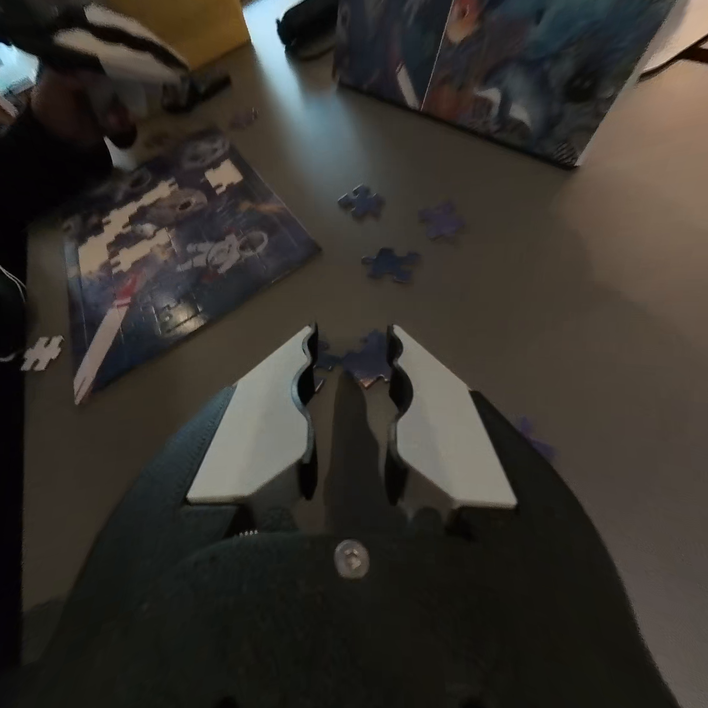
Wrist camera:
(1) What depth would a depth sensor at the camera report for the spot at (73, 4)?
Solution: 28.0 centimetres
(2) Depth check: is the spot at (336, 384) in front of the spot at (17, 14) from the camera's point of view? (yes/no)
Solution: yes
(3) What is the Euclidean distance between the spot at (399, 285) and the spot at (73, 4)?
Solution: 41.6 centimetres
(4) Where along the depth axis is the spot at (100, 345), counting from the camera?
Solution: 23.8 centimetres
(5) how far away is the spot at (58, 586) from the camera in this shot
Solution: 16.2 centimetres
